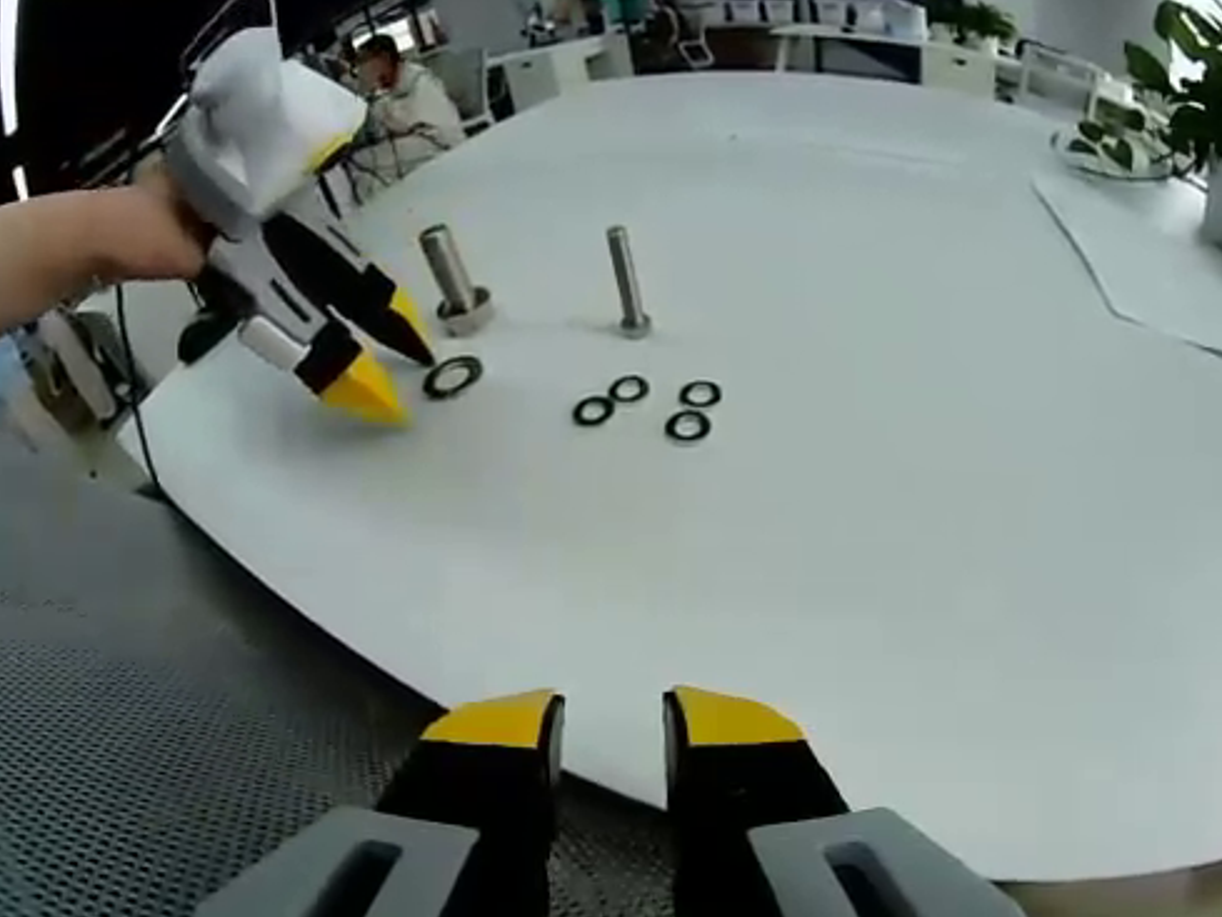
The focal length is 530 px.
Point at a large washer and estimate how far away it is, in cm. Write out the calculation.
Pixel: (453, 376)
Edges: (425, 393), (478, 360)
Span in pixels = √((478 − 425)² + (393 − 360)²) = 62 px
True span ≈ 3.5 cm
Depth = focal length × true span ÷ span in pixels = 530 × 3.5 ÷ 62 = 29.9 cm
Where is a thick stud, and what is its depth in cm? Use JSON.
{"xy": [451, 271], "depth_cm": 29.1}
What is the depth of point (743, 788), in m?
0.072
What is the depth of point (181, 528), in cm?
26.6
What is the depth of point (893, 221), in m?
0.315
